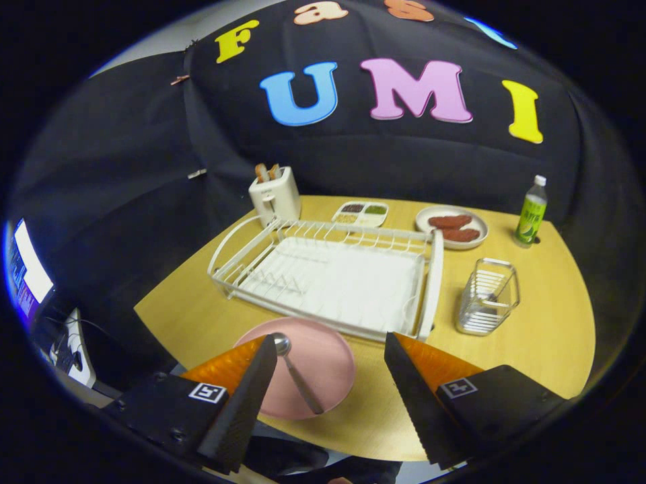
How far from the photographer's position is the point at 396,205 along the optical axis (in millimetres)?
696

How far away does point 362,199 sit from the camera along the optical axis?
0.77 m

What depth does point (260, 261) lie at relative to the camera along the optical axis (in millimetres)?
535

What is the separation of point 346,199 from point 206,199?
70.9cm

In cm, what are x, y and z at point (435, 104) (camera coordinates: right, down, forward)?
(36.6, -53.4, 52.1)

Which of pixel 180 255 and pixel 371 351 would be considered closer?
pixel 371 351

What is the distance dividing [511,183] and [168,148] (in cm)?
142.0

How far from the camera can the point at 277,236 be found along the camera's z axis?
24.32 inches

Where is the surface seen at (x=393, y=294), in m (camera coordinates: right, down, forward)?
(0.124, 0.106, 0.363)

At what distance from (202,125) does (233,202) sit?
1.611ft

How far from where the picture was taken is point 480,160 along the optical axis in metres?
0.57

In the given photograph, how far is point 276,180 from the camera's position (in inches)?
24.10

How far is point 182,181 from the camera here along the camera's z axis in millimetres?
859

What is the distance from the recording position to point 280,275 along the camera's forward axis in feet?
1.55

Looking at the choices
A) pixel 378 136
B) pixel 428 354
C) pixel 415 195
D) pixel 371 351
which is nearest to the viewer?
pixel 428 354

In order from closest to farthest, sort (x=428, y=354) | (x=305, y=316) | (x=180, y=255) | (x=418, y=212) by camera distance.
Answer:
(x=428, y=354) < (x=305, y=316) < (x=418, y=212) < (x=180, y=255)

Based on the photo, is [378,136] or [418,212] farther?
[378,136]

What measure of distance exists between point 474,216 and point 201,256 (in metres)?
0.83

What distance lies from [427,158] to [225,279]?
75.4 cm

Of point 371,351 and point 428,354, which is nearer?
point 428,354

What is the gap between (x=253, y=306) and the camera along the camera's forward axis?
409 mm

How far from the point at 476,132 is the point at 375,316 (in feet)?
2.42

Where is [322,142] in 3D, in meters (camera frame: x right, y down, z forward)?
(-0.004, -0.433, 0.755)
